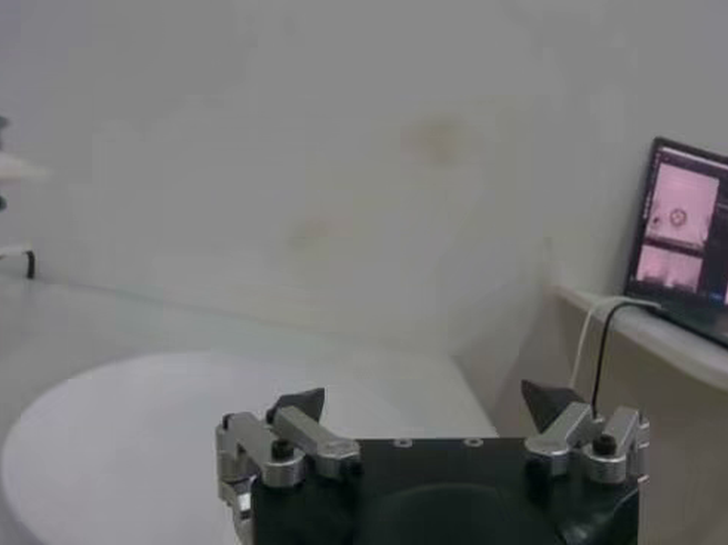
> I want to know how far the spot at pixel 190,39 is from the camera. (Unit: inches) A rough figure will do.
26 in
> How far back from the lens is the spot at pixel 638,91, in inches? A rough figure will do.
29 in
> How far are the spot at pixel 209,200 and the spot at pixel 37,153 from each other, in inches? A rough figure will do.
9 in
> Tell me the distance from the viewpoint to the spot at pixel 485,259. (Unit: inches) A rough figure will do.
30 in
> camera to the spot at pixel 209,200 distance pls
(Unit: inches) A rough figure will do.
28 in
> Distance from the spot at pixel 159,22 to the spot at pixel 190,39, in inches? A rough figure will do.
2 in
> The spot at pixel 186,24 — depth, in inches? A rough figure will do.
26 in
